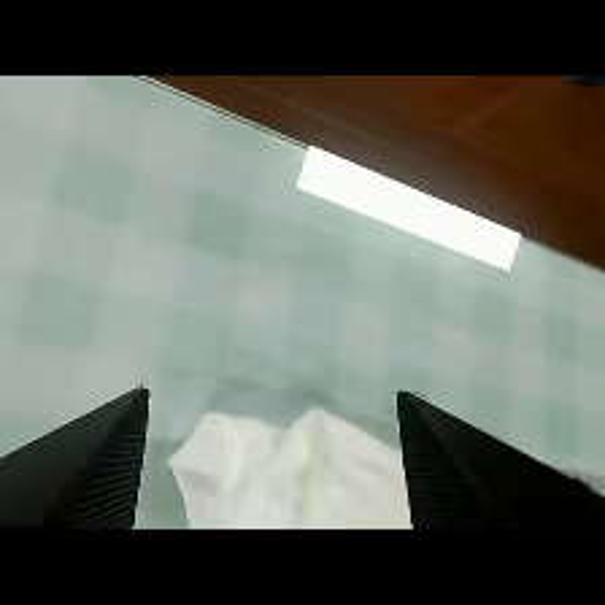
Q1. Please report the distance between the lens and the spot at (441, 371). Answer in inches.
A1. 17.7 in, roughly.

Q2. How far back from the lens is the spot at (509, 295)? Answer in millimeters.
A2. Looks like 504 mm.

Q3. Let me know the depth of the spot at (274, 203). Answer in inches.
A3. Estimated at 16.4 in.

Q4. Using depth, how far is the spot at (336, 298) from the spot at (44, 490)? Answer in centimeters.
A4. 35.0 cm

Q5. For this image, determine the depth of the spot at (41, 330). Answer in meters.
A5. 0.329 m.

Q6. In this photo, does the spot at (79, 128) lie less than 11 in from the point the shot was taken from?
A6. No.

